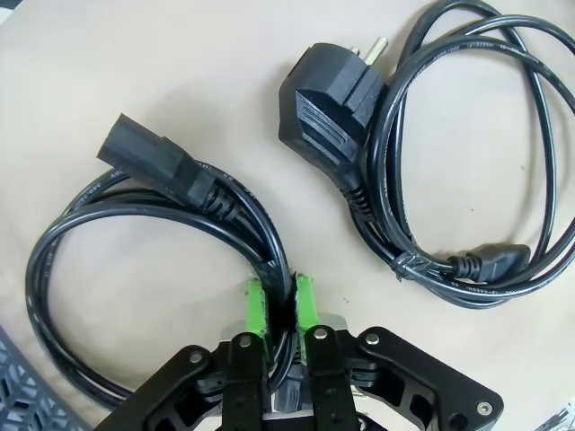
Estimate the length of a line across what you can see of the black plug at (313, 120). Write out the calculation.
Actual size ≈ 3.1 cm
Edge pixels: (280, 117), (370, 126)
Size in the image = √((370 − 280)² + (126 − 117)²) = 90 px
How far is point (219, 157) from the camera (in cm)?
13.6
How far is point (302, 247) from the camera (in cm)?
15.4
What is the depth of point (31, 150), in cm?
12.3
